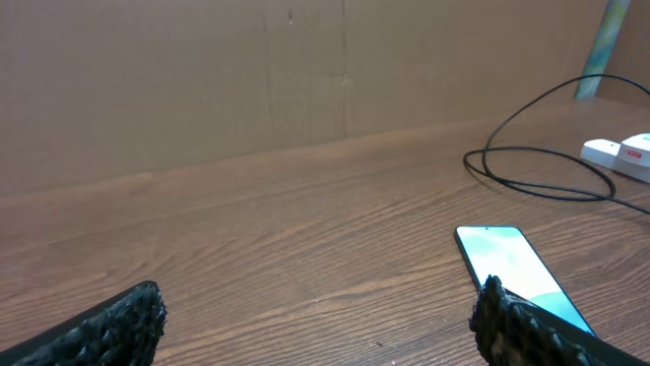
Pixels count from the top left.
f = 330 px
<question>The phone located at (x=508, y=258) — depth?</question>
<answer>~343 millimetres</answer>
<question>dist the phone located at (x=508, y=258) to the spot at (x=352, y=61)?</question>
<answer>~414 millimetres</answer>
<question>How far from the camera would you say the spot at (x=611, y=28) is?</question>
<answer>~754 millimetres</answer>
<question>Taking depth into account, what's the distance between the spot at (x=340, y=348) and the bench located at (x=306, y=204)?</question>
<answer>~222 millimetres</answer>
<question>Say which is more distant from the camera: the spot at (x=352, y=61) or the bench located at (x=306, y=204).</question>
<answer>the spot at (x=352, y=61)</answer>
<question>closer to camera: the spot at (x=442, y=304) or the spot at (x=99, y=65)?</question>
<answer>the spot at (x=442, y=304)</answer>
